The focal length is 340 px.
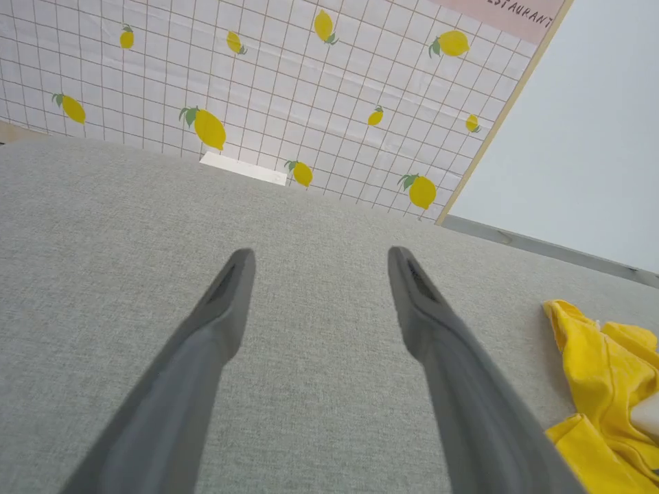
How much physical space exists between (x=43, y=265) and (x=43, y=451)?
4.66 inches

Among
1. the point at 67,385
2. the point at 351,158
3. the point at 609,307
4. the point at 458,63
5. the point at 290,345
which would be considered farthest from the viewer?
the point at 351,158

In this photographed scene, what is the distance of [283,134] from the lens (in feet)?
2.77

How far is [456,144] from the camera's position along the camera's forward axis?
0.88 metres

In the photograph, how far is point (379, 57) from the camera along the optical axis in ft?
2.44

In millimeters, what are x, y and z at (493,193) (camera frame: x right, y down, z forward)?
(577, -191, 1204)

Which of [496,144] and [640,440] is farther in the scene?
[496,144]

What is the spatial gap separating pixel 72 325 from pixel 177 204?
0.14 metres

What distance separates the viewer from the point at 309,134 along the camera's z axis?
0.85 meters

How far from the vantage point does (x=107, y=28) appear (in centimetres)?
67.8

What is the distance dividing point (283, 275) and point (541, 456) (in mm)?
211

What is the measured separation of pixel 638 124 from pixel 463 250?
113.3cm

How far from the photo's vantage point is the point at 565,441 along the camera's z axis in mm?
210

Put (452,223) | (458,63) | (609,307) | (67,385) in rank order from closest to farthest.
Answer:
(67,385) < (609,307) < (458,63) < (452,223)

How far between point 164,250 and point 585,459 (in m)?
0.30

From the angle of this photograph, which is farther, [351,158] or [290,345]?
[351,158]

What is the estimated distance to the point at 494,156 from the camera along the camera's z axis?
1.12 meters

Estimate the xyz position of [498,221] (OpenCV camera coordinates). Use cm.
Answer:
(62.6, -9.7, 127.9)

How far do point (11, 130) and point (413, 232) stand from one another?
3.535 feet

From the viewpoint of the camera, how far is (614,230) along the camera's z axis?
131.9cm

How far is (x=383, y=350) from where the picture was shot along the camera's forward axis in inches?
8.93

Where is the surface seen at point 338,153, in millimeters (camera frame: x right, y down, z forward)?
(22, -249, 881)

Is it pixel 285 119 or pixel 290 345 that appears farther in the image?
pixel 285 119
